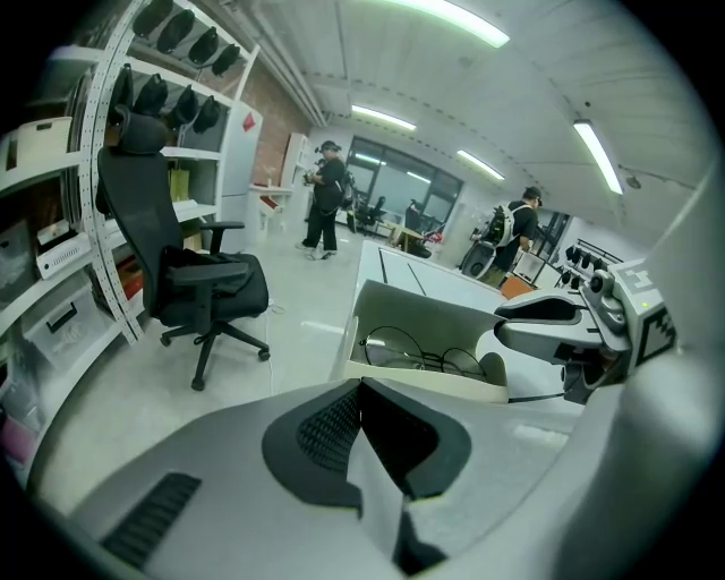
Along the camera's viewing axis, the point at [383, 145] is 3.55 m out.
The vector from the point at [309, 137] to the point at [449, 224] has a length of 4.46 m.
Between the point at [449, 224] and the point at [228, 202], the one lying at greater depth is the point at [449, 224].
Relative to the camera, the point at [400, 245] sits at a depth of 2.37 m.
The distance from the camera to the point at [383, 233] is 4.55 m.
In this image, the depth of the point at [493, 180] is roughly 3.53 m.
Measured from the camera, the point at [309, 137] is 3.37 m away.
